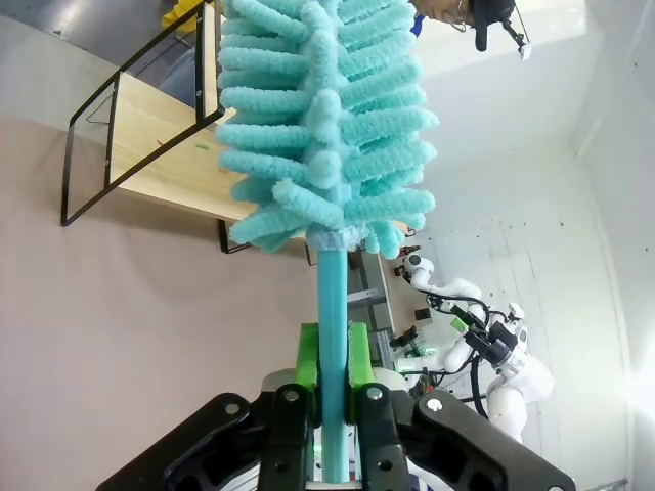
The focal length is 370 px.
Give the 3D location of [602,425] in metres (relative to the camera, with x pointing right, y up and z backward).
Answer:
(2.808, -1.782, -2.756)

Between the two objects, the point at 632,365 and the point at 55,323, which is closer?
the point at 55,323

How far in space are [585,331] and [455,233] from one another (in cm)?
168.9

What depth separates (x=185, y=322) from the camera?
2.244 feet

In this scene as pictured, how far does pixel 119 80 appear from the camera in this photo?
45.7 centimetres

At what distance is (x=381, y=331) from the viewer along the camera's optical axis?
2.233m

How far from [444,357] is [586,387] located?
2157 mm

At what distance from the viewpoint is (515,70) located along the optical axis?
2.087 meters

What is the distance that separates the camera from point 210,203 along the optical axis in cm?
60.0

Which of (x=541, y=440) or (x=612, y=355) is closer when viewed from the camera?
(x=612, y=355)

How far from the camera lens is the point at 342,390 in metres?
0.122

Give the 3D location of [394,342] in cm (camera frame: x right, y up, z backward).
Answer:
(41.9, -57.3, -226.5)

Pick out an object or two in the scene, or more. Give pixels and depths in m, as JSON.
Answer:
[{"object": "fluffy teal duster", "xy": [321, 122], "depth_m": 0.099}]

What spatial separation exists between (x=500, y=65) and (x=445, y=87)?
42.7 cm

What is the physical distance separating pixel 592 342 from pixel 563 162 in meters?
1.789

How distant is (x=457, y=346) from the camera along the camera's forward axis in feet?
6.762

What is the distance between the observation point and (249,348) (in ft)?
2.742

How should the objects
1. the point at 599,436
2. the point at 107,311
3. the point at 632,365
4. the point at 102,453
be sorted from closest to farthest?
the point at 102,453 → the point at 107,311 → the point at 632,365 → the point at 599,436
